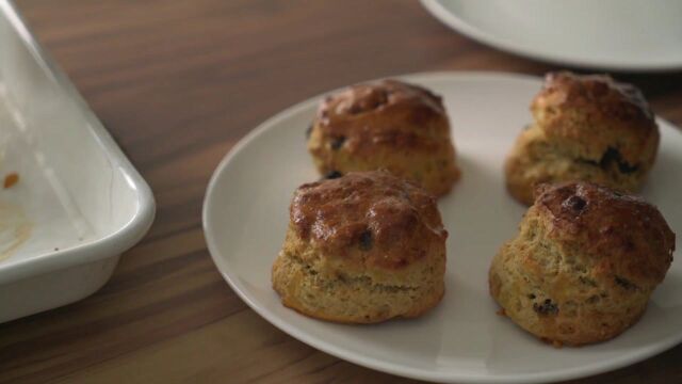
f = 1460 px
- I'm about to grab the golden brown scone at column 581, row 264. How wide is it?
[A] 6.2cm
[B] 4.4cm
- [A] 6.2cm
